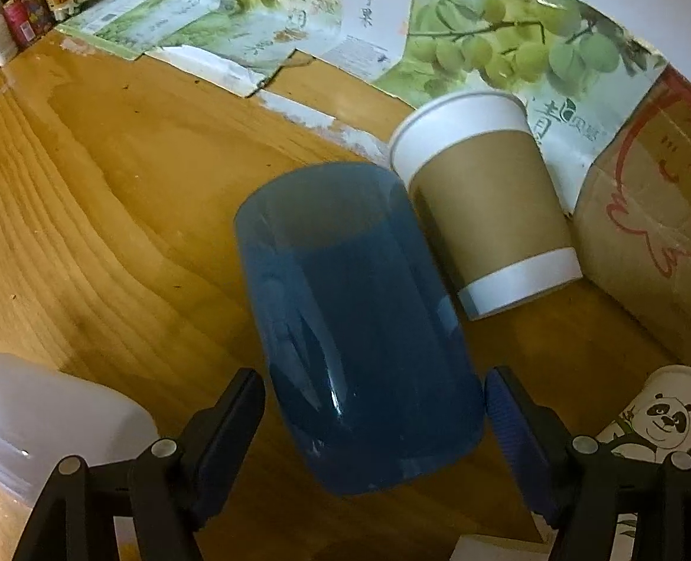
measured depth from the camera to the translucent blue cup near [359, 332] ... 10.1 cm
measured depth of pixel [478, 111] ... 12.5 cm
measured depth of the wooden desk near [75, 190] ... 19.0 cm
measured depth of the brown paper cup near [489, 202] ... 12.2 cm
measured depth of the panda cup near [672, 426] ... 8.7 cm
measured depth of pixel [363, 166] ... 12.2 cm
